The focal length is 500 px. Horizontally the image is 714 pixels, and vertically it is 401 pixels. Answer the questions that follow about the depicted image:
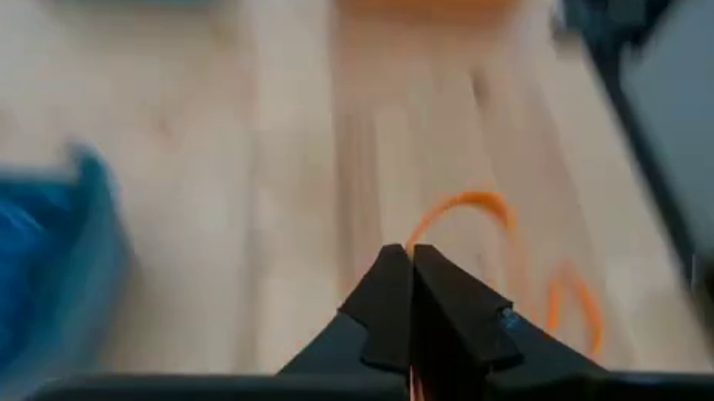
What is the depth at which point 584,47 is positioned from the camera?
1.196 ft

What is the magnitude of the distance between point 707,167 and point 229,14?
1.38m

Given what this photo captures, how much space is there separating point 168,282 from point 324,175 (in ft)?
0.33

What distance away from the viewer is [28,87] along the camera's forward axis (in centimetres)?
30.6

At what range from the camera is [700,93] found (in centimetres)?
146.3

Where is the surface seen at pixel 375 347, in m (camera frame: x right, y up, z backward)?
(0.002, -0.019, -0.064)

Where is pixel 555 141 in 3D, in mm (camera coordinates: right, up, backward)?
(124, 37, -312)

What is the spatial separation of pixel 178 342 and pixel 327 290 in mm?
72

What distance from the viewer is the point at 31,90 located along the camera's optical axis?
0.30 metres

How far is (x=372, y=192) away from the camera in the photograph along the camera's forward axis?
0.28 meters

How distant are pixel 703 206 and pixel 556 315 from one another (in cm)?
125.0

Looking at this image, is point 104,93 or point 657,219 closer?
point 657,219

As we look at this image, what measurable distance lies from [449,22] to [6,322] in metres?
0.32

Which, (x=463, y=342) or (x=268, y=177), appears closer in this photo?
(x=463, y=342)

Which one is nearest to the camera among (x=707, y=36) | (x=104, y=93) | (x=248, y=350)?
(x=248, y=350)

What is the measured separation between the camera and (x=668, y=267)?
268 mm

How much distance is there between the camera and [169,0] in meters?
0.35

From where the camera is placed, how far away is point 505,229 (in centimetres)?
27.4

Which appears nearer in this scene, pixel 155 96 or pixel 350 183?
pixel 350 183

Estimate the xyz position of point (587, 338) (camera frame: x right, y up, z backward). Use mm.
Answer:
(112, -67, -243)

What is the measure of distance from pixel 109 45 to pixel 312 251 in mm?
205

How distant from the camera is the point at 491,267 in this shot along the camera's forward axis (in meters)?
0.26

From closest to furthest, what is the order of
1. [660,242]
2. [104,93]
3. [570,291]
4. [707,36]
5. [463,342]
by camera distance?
[463,342], [570,291], [660,242], [104,93], [707,36]
